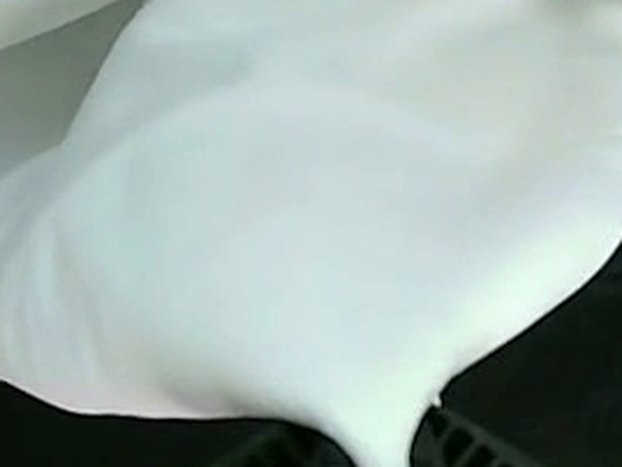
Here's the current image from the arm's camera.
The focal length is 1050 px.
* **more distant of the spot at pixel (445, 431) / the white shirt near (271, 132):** white shirt near (271, 132)
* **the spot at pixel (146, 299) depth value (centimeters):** 15.2
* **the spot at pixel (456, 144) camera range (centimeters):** 16.0
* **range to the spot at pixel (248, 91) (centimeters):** 15.9
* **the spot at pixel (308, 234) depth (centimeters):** 15.1
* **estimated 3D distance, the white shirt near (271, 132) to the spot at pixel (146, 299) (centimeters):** 3.0
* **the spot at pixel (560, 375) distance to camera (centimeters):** 26.6
